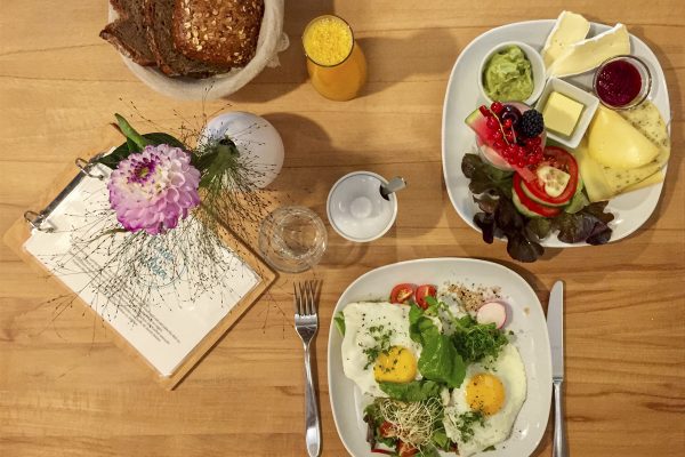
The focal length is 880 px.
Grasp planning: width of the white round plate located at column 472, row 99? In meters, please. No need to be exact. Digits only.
0.25
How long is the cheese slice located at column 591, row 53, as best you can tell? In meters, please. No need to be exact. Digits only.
0.09
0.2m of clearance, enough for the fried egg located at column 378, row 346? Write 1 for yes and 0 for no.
1
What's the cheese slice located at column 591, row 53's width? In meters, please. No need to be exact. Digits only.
0.03
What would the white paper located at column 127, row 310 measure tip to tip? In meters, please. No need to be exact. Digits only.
0.22
